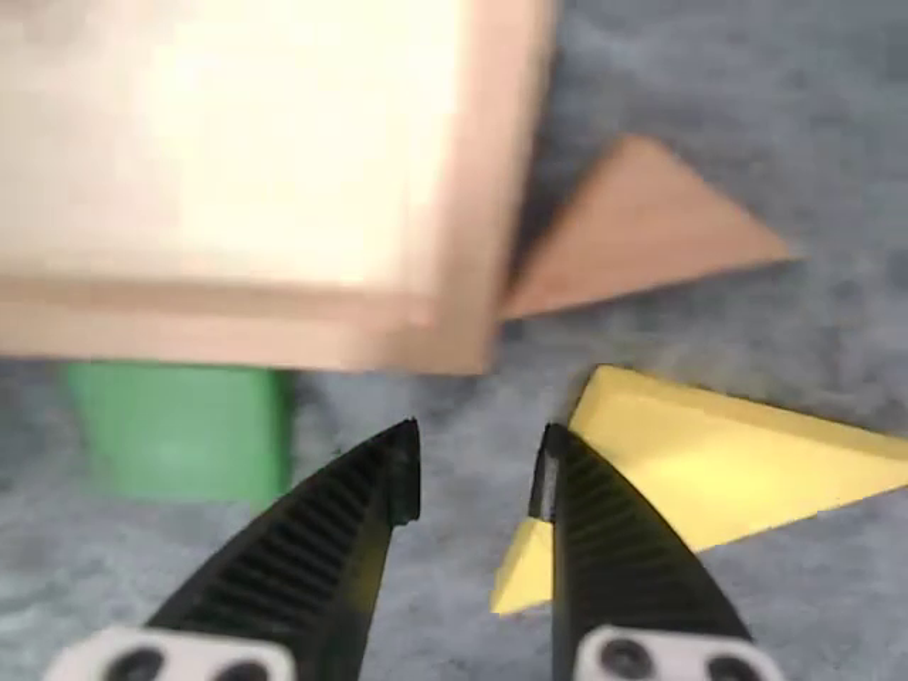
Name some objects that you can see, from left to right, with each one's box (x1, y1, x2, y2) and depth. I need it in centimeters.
- wooden tray: [0, 0, 553, 372]; 9.7 cm
- green block: [65, 362, 291, 502]; 11.6 cm
- yellow triangular block: [491, 518, 553, 614]; 14.5 cm
- orange triangular block: [502, 136, 793, 318]; 9.4 cm
- yellow triangular block: [570, 366, 908, 550]; 12.4 cm

